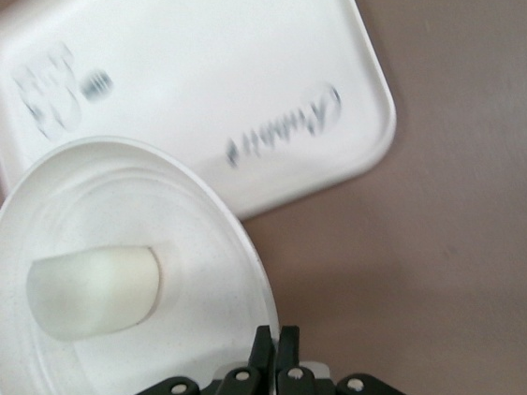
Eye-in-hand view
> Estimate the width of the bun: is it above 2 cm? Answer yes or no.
yes
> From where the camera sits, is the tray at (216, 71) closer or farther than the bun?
farther
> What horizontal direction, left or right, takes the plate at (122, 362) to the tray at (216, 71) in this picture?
right
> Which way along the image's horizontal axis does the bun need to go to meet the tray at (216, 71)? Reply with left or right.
right
